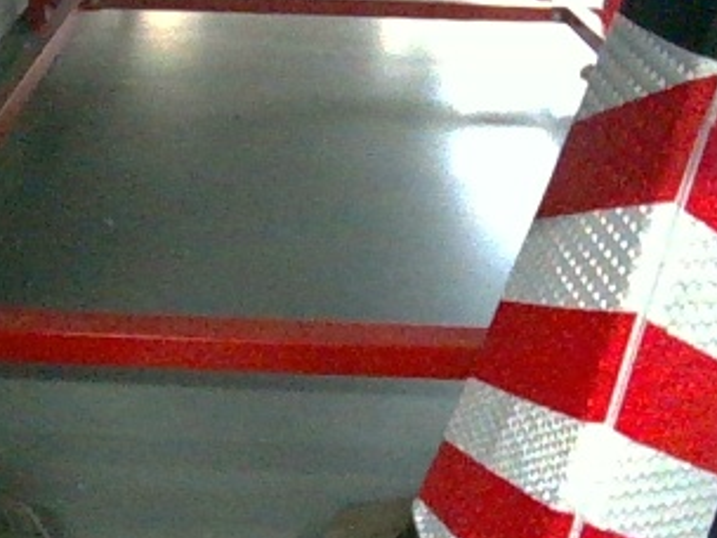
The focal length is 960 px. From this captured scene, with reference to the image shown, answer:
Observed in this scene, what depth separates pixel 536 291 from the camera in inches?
24.00

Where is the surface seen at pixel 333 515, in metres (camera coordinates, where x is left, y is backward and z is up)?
(0.024, -0.894, -0.232)

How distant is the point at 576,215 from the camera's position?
575 millimetres

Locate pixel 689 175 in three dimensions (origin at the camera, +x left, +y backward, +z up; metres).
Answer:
(-0.163, -0.503, 0.046)

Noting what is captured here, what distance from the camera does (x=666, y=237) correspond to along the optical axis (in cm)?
51.4

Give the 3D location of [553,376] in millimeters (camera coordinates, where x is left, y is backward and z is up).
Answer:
(-113, -583, -64)

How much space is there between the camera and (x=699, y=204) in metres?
0.51

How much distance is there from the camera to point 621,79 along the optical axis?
54.7 cm

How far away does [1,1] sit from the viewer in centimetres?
184.7

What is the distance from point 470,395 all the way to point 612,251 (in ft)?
0.55

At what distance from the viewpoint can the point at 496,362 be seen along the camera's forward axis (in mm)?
645

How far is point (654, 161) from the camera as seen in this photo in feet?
1.68

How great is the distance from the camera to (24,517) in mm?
773
